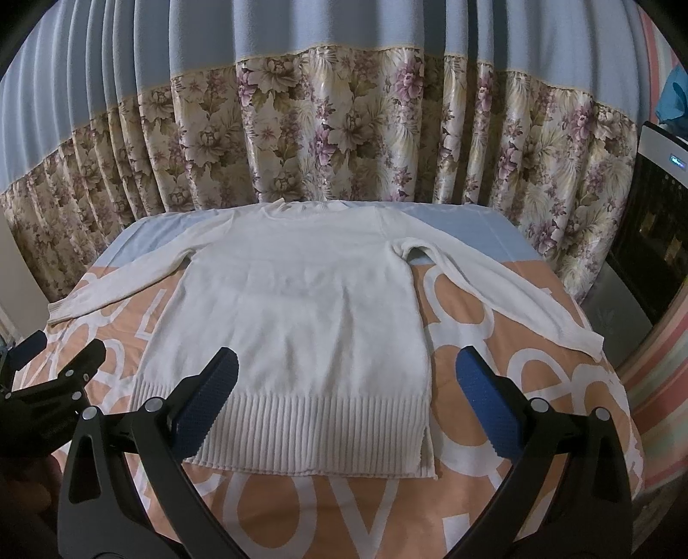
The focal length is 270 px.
Input: I'd like the distance from the camera to point (210, 165). Measure in millimetres. Leave out the unit.
Output: 709
Input: Compared with point (359, 221), is point (542, 393) closer to the camera?
Output: yes
Input: What's the straight distance from the white knit sweater at pixel (301, 302) over to point (161, 161), in millimetres? Leave out the unit.
Output: 783
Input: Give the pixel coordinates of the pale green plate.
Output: not in this picture
